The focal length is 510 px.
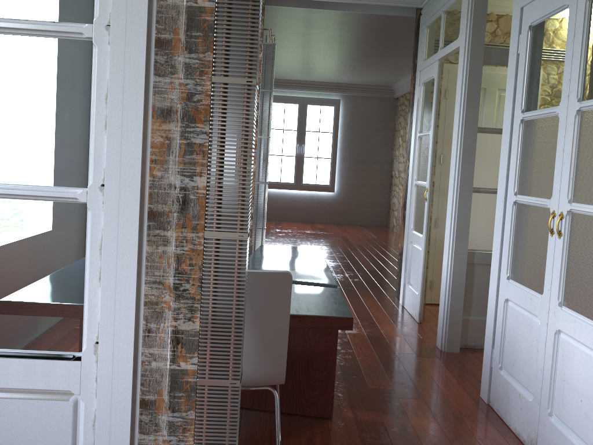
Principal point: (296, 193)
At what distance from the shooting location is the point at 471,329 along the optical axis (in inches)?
148

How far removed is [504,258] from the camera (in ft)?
9.14

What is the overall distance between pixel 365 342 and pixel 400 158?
23.2 ft

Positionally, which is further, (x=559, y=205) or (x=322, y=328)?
(x=559, y=205)

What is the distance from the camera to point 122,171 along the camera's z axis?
53.1 inches

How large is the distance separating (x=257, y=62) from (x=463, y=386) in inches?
101

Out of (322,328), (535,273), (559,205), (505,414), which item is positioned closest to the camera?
(322,328)

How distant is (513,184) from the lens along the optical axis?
2720 mm

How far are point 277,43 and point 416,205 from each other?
396cm

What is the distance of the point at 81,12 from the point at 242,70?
46 centimetres

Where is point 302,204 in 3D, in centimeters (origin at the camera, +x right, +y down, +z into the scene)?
(12, 24, 1110)

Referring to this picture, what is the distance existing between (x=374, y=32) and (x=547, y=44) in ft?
14.1

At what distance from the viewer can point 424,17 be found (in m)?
4.60

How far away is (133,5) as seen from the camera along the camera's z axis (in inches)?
52.1

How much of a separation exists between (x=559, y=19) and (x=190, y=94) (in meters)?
1.92

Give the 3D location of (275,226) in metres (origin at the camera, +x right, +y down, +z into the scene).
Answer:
(-0.41, 0.65, 10.03)

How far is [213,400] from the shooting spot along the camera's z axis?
1.36 meters

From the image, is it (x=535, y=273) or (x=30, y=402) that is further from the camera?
(x=535, y=273)

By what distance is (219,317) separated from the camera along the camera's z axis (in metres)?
1.35

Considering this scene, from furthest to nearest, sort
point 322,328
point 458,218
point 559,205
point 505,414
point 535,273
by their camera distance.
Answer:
point 458,218
point 505,414
point 535,273
point 559,205
point 322,328

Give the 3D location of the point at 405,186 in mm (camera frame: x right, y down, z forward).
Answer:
(1072, -74, 5063)

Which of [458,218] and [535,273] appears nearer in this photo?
[535,273]

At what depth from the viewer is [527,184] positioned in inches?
102
